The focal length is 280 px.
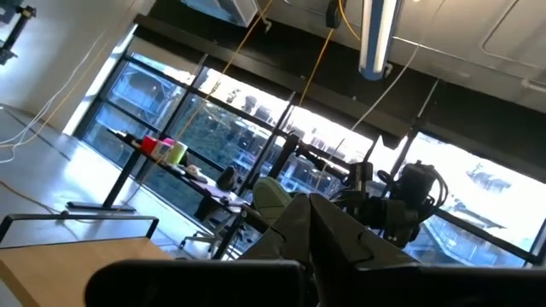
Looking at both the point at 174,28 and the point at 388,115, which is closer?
the point at 388,115

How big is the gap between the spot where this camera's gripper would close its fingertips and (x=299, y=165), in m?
3.35

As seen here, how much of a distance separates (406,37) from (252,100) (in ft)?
6.62

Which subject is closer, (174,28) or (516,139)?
(516,139)

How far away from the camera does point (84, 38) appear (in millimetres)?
4064

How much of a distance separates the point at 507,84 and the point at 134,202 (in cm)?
415.1

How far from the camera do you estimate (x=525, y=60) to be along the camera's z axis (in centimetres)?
232.7

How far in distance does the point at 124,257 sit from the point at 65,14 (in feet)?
16.12

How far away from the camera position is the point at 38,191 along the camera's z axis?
2354mm

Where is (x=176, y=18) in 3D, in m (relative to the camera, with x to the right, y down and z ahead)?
(-1.525, -2.127, 4.208)

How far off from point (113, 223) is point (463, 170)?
364.5 centimetres

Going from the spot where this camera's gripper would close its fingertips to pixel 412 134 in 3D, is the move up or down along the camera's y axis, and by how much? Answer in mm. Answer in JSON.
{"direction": "up", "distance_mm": 272}

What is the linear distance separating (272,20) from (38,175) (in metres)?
3.25

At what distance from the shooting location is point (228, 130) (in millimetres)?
3928

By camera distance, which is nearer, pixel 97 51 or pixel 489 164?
pixel 489 164

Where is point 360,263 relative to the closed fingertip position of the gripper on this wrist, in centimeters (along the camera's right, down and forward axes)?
(0.7, 0.3, -5.3)

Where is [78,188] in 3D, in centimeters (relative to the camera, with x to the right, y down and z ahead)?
(-202.9, 32.0, 281.1)

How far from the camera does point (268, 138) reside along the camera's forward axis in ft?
12.28

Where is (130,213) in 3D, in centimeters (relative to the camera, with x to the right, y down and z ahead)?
(-156.5, 61.4, 297.2)

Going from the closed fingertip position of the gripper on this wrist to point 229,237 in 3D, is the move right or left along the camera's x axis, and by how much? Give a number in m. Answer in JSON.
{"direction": "left", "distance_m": 0.400}

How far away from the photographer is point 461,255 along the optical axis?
2939 mm

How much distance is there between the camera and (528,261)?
2742 millimetres

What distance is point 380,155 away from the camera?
10.490 feet

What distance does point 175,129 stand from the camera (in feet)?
13.36

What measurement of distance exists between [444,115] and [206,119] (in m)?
3.03
